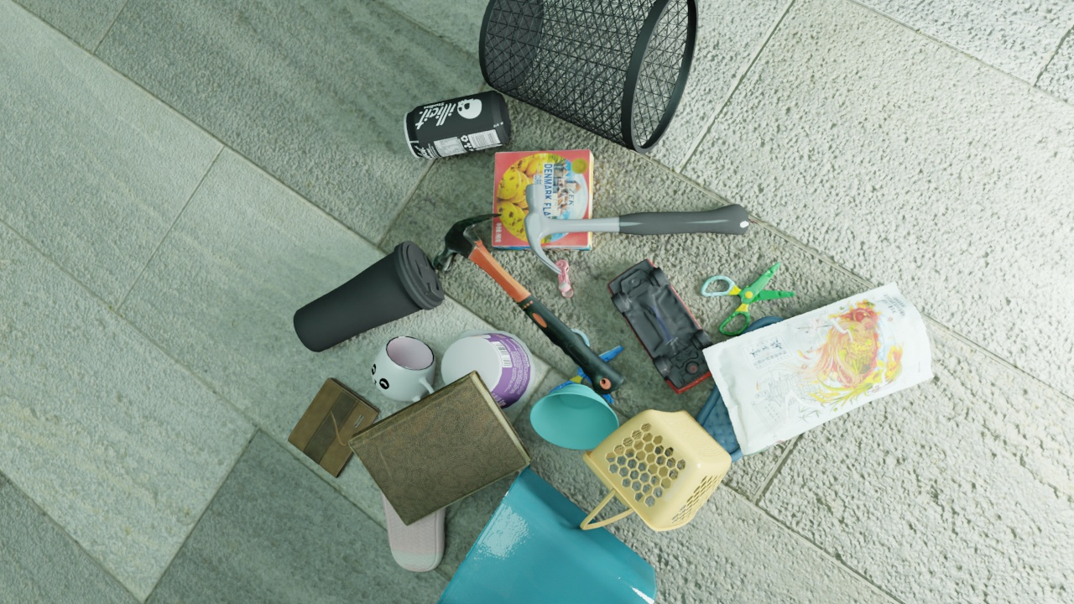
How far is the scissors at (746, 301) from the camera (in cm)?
106.1
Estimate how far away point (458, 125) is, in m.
1.108
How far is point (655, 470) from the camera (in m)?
0.897
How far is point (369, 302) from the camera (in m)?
1.085
